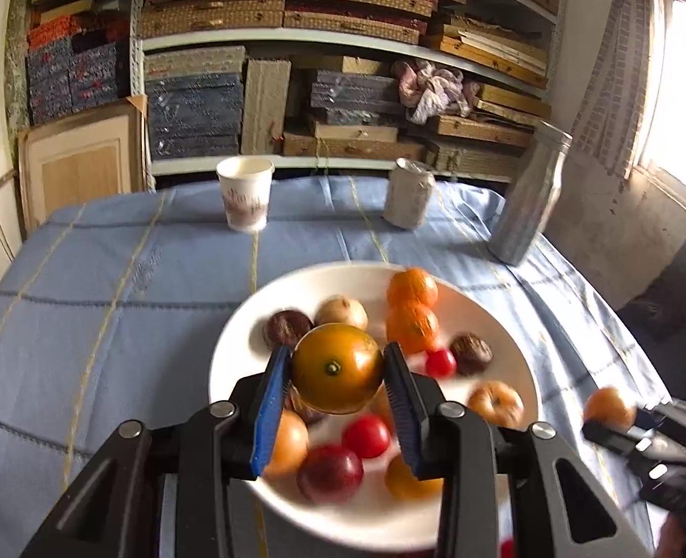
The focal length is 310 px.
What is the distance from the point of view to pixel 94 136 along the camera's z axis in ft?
2.59

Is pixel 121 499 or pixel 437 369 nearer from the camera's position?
pixel 121 499

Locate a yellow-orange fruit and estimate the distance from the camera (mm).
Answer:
[335, 369], 103 mm

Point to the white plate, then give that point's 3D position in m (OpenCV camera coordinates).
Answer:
[238, 346], at (-0.081, 0.052, 0.228)

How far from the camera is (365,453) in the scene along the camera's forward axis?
174 millimetres

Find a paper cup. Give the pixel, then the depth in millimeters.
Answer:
(245, 198), 360 millimeters

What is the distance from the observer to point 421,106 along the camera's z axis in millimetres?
1054

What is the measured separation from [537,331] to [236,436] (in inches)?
14.21

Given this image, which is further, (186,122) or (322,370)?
(186,122)

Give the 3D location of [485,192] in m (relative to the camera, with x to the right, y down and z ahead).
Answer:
(0.295, -0.176, 0.578)

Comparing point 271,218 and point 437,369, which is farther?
point 271,218

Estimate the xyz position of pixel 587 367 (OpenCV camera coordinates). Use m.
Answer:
(0.286, 0.104, 0.269)

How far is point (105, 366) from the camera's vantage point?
0.21 meters

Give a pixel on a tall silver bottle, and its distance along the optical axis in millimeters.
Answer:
(531, 193), 358 millimeters

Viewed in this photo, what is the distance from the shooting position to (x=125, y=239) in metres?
0.35

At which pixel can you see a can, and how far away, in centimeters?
(408,193), 41.1 centimeters

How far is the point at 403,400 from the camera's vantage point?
0.09 metres

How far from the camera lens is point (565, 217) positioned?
1319 mm

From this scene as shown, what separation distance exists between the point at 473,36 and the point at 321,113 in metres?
0.76

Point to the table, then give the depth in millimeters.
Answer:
(86,305), 255 millimeters

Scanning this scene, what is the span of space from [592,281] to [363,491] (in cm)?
161.0

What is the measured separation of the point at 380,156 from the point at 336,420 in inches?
48.60

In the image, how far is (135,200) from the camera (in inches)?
16.58
